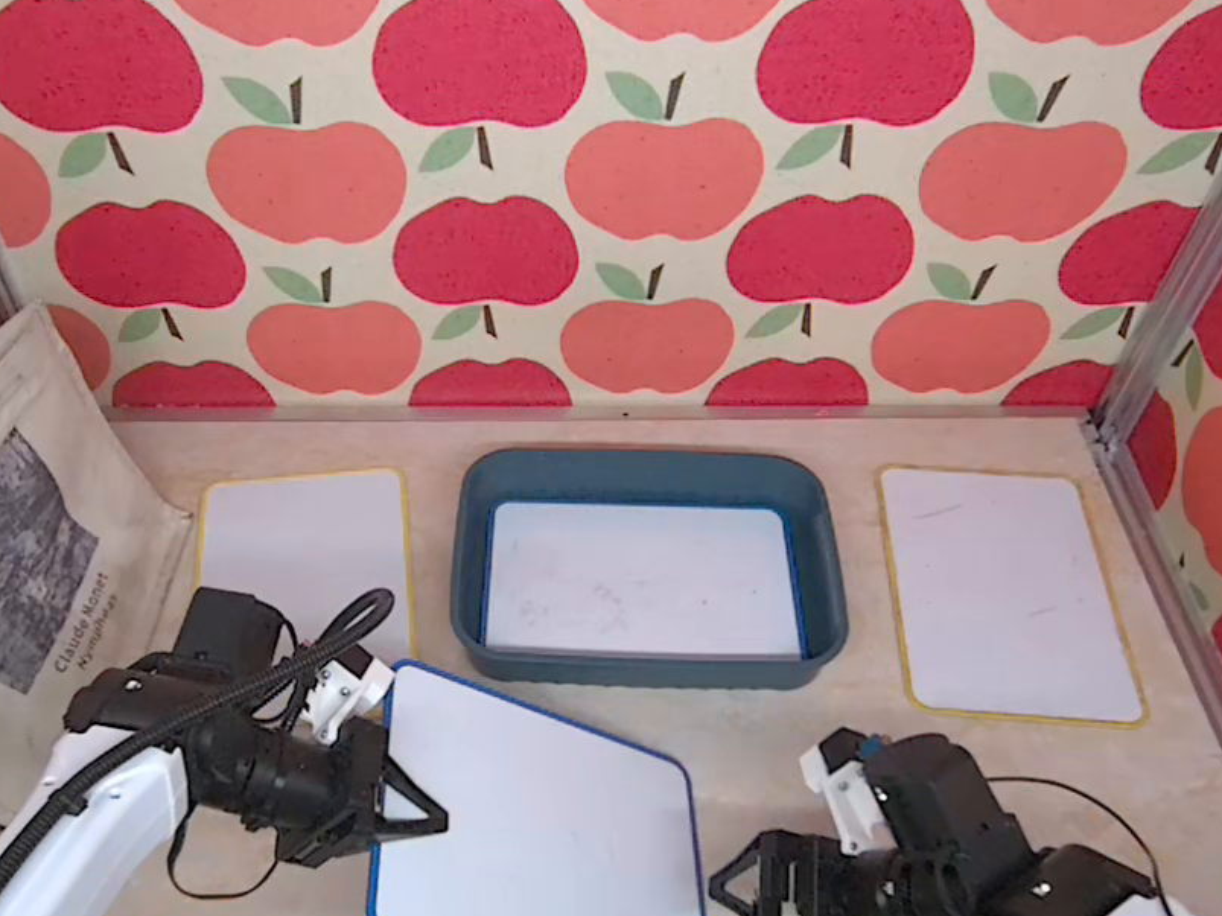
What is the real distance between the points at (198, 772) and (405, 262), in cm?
65.8
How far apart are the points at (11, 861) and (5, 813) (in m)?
0.46
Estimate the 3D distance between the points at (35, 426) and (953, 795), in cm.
74.0
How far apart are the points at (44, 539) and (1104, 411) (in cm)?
111.2
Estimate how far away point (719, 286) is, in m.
1.16
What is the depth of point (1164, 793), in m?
0.95
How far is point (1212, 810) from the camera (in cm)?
94.0
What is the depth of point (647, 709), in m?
1.00
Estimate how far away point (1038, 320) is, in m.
1.18
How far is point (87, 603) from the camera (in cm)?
99.4
